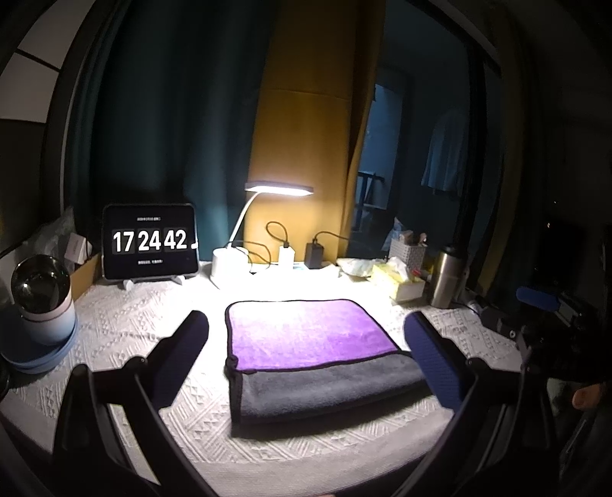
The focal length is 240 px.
Question: Can you see whether point x=360, y=213 or point x=492, y=138 is farther from the camera?
Answer: Farther: point x=360, y=213

Question: how far away is point x=349, y=121 from the camera in this shot
(Unit: inches)
Answer: Roughly 22.0 in.

Question: How far is point x=405, y=309 from me, looking through this camera in inches?
Answer: About 21.3 in.

Question: Point x=225, y=253 is less than 30 in from camera, true?
Answer: Yep

Question: Can you measure point x=225, y=253 to point x=349, y=121 in inches?
Answer: About 18.7 in, straight-line.

Question: Estimate the distance from the camera to point x=420, y=269. (Unit: inches)
Answer: Maybe 28.9 in.

Question: Need depth of point x=408, y=108 from the camera. (Unit: inches)
Answer: I'd say 80.0 in.

